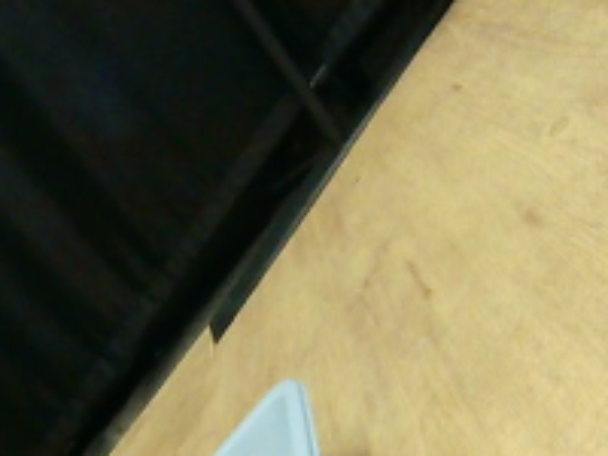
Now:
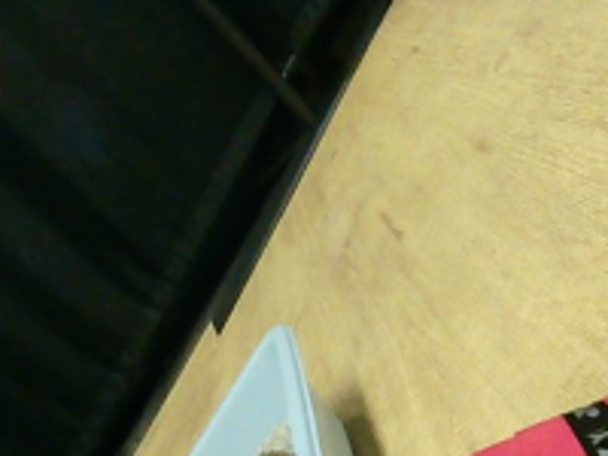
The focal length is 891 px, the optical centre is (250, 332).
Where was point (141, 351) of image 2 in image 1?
[123, 354]
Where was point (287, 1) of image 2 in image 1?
[324, 10]
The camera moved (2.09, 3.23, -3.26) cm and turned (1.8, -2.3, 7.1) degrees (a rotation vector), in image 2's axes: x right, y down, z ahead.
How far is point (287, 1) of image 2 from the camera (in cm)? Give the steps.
In image 1: (324, 10)
Lens distortion: small
Without the rotation = (324, 10) rotated by (-1.8, 2.3, -7.1) degrees = (321, 31)
Disparity in x = 321 - 287 = 34 px
Pixels from centre = 321 - 250 = 71 px
Depth = (focal length · move right - pixels from centre · move ahead) / disparity = (891 · 2.09 - 71 · (-3.26)) / 34 = (1862.19 - (-231.46)) / 34 = 2093.65 / 34 = 61.6 cm
